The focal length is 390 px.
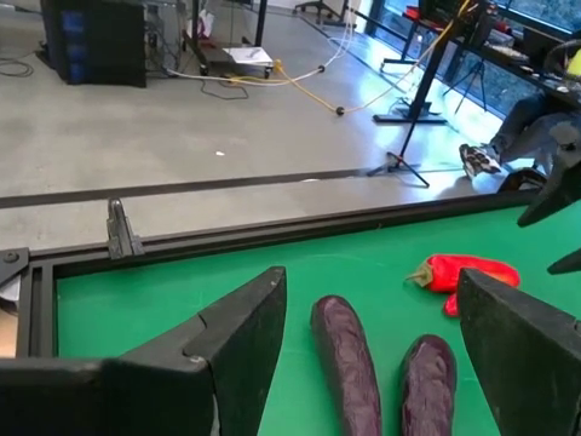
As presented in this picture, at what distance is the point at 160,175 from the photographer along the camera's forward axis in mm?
1793

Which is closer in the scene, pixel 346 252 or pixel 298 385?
pixel 298 385

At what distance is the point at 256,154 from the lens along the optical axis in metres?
2.047

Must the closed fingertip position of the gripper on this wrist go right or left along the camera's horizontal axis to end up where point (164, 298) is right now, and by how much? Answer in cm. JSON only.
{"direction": "left", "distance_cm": 12.7}

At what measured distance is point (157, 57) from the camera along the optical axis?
2.604m

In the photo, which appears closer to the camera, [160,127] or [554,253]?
[554,253]

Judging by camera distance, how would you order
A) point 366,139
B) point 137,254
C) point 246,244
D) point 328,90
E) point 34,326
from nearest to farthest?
point 34,326 → point 137,254 → point 246,244 → point 366,139 → point 328,90

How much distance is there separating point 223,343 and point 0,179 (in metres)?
1.905

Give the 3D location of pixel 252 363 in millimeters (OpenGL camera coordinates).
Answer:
(-8, -31, -83)

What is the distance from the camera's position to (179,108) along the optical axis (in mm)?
2321

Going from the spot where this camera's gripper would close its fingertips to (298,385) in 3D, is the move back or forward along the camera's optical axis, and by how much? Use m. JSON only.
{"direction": "forward", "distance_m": 0.187}

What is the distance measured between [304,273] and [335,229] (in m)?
0.076

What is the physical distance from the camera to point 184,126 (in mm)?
2153

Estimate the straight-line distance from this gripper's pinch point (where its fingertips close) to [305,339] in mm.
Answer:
236

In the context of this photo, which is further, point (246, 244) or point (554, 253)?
point (554, 253)

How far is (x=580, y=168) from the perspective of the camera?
341mm

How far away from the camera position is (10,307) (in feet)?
1.005

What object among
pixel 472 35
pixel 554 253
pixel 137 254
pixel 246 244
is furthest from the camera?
pixel 472 35

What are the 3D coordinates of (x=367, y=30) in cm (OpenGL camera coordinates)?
(73.3, 177.5, -367.2)

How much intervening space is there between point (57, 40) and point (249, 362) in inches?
104.76

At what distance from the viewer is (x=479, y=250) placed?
464 millimetres

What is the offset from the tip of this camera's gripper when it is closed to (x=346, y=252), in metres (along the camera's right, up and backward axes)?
(0.041, -0.017, -0.315)

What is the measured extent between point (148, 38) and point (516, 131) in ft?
7.530

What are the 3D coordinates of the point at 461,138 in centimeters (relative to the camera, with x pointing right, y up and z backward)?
(121.9, 56.4, -268.6)

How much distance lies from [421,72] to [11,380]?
3591 mm

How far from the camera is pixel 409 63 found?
338.6cm

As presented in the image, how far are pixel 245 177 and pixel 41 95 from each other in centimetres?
121.7
